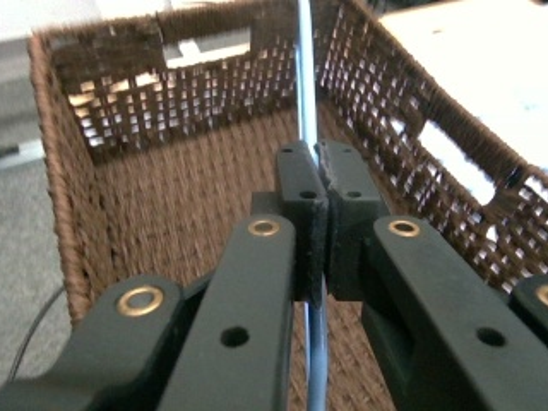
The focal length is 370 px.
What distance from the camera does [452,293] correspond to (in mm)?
61

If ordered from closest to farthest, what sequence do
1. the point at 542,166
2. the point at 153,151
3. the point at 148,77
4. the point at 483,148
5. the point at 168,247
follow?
the point at 483,148, the point at 168,247, the point at 148,77, the point at 153,151, the point at 542,166

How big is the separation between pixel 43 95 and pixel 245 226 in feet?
0.680

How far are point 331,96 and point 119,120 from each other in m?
0.213

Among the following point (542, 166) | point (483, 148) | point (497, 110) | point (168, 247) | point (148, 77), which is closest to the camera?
point (483, 148)

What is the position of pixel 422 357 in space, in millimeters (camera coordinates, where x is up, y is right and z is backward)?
(-25, 24, -59)

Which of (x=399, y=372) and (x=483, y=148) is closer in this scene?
(x=399, y=372)

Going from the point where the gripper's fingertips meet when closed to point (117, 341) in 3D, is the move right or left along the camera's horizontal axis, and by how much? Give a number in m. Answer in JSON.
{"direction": "left", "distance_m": 0.032}

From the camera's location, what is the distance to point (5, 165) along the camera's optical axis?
119.2 cm

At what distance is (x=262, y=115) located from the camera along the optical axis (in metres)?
0.392

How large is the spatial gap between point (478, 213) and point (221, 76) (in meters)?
0.251

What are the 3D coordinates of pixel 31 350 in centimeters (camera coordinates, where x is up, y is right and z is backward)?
(-33.8, -56.5, -88.2)

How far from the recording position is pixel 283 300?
61mm

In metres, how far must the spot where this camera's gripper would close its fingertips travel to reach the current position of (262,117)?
0.297

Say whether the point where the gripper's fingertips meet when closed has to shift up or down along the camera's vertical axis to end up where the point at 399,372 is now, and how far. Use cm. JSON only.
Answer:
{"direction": "down", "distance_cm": 3.6}

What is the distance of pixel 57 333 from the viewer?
0.909 meters

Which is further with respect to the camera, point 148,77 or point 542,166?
point 542,166

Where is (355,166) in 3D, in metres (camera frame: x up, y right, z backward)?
(0.011, 0.022, -0.102)

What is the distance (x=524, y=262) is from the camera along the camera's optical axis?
239 millimetres

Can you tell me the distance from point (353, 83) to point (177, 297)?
0.335 metres

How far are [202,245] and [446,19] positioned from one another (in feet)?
1.813

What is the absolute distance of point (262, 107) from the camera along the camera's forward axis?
398mm

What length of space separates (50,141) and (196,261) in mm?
131

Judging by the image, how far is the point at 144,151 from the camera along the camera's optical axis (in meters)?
0.352

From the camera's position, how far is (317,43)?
0.370 m

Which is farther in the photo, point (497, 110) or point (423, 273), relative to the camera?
point (497, 110)

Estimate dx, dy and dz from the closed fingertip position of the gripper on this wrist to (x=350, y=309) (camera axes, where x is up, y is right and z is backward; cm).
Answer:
(-8.2, 4.8, -16.7)
